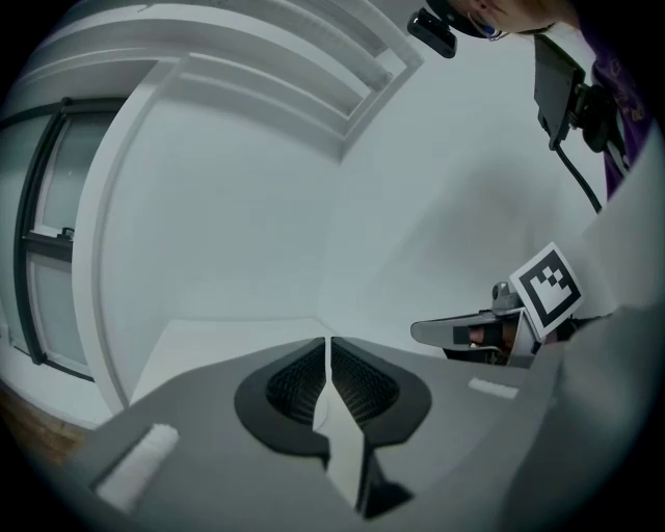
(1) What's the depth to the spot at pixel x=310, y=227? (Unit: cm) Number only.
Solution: 68.7
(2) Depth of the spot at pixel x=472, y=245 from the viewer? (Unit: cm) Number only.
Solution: 30.0
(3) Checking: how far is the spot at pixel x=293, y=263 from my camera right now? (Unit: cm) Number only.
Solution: 65.4
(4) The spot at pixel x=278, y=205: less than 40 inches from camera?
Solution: Yes
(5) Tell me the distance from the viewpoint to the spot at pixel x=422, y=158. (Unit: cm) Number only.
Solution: 41.2
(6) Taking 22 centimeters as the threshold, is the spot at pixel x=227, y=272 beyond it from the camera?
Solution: Yes
